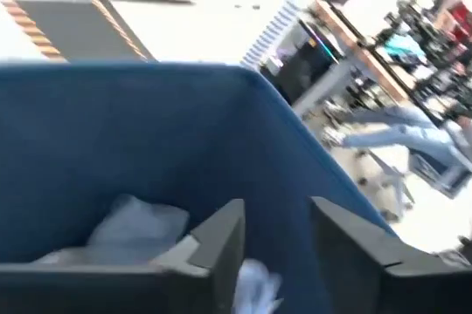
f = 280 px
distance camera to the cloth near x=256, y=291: 9.2 in
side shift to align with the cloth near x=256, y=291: 0.1 in left
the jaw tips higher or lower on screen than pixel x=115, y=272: higher
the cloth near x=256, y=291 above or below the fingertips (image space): below
